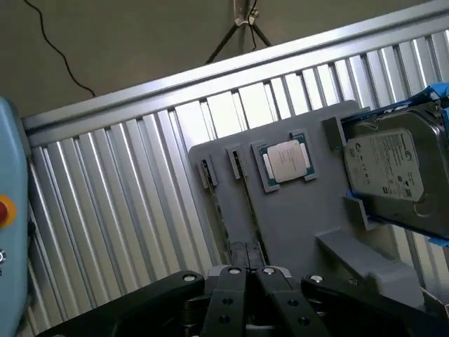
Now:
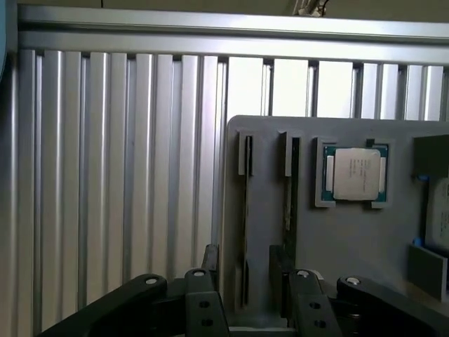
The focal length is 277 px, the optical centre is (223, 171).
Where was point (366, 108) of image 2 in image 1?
[283, 110]
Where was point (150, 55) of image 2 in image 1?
[120, 124]
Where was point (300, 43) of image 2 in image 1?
[221, 80]
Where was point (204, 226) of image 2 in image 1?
[196, 230]
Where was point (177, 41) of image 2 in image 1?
[135, 107]
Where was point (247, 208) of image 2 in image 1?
[220, 208]
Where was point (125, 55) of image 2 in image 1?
[103, 130]
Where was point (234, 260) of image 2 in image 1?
[224, 247]
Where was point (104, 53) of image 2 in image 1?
[88, 133]
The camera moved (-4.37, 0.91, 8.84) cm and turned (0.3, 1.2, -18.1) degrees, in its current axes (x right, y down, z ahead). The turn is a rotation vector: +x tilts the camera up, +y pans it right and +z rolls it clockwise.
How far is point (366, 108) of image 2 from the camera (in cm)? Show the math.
In image 1: (283, 110)
Lens distortion: small
Without the rotation = (283, 110) rotated by (-0.3, -1.2, 18.1) degrees = (293, 132)
Disparity in x = 293 − 366 = -73 px
Pixels from centre = 293 − 223 = 70 px
Depth = (focal length × move right − pixels from centre × move ahead) ÷ disparity = (277 × (-4.37) − 70 × 8.84) ÷ (-73) = (-1210.49 − 618.8) ÷ (-73) = -1829.29 ÷ (-73) = 25.1 cm
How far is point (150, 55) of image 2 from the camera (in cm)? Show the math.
In image 1: (120, 124)
Lens distortion: small
Without the rotation = (120, 124) rotated by (-0.3, -1.2, 18.1) degrees = (133, 94)
Disparity in y = 94 − 55 = 39 px
Pixels from centre = 94 − 171 = -77 px
Depth = (focal length × move down − pixels from centre × move ahead) ÷ disparity = (277 × 0.91 − (-77) × 8.84) ÷ 39 = (252.07 − (-680.68)) ÷ 39 = 932.75 ÷ 39 = 23.9 cm
